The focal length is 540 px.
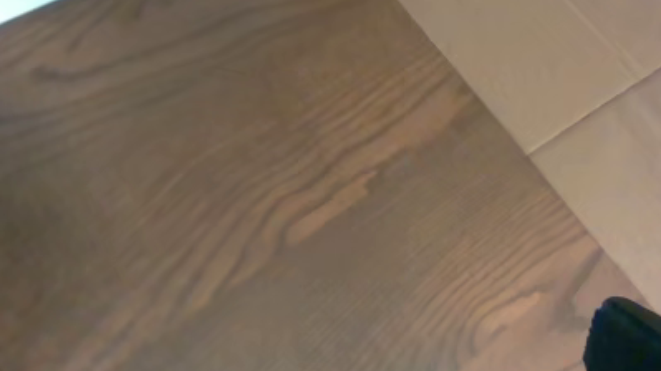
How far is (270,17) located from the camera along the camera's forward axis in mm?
586

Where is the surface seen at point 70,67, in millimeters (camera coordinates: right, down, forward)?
(-264, -120, 521)

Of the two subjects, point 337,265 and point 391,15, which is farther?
point 391,15

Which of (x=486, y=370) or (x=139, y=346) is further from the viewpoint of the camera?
(x=486, y=370)

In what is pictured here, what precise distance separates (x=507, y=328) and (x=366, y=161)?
0.691 ft

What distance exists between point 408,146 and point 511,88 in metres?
0.121

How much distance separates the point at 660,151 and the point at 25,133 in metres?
0.570

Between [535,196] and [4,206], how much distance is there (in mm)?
528

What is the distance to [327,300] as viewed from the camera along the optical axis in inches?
19.99

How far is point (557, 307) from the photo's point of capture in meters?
0.555

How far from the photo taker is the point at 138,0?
1.833ft

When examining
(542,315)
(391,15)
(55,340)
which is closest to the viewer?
(55,340)

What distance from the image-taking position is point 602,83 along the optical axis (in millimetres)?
476

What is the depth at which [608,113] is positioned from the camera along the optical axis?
488 mm

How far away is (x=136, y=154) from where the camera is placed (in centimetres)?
50.9

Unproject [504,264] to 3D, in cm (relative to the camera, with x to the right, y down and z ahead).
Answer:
(17.3, 7.8, 55.7)

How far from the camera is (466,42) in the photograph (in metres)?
0.578

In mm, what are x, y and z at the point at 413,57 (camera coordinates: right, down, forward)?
(93, -146, 610)

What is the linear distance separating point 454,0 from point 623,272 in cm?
33.1

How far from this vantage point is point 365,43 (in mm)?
601

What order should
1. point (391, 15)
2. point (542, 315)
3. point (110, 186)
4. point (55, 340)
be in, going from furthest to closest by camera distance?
point (391, 15), point (542, 315), point (110, 186), point (55, 340)

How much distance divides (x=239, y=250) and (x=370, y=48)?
10.60 inches
